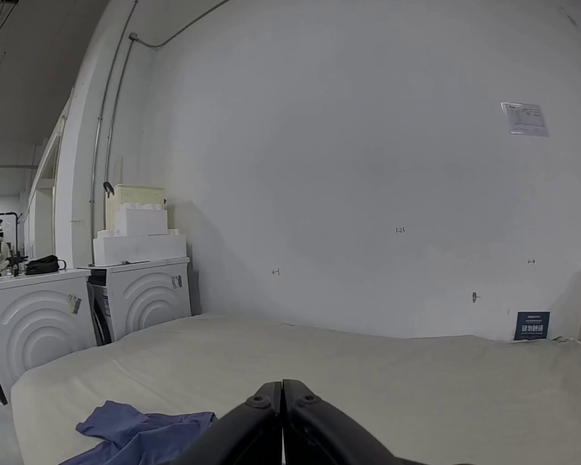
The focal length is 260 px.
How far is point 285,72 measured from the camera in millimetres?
1356

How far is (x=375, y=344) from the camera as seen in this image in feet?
2.93

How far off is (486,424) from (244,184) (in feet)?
4.92

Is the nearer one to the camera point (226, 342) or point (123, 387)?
point (123, 387)

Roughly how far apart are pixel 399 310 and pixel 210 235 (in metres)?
1.20

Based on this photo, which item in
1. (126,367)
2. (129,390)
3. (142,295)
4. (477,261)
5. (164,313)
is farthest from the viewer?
(164,313)

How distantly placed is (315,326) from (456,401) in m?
0.84

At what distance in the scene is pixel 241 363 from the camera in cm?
76.6

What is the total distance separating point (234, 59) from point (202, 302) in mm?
1738

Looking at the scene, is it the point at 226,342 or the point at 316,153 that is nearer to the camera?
the point at 226,342

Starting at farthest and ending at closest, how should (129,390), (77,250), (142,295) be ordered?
(77,250) > (142,295) > (129,390)

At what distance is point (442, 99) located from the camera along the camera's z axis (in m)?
0.95

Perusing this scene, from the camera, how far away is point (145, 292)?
48.16 inches

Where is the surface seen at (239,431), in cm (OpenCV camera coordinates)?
(-1.5, 5.8, 5.9)

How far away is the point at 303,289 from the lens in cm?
127.5

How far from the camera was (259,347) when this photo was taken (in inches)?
36.15

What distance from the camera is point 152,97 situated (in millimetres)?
2079

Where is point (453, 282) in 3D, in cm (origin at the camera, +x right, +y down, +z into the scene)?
(69.5, 19.0, 93.1)

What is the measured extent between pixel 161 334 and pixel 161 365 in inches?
13.65

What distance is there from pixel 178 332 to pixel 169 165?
1.35 meters

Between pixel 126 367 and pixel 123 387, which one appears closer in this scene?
pixel 123 387

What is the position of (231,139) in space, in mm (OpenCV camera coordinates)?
(-363, -595, 1534)

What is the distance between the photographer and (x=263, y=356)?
82.5 cm
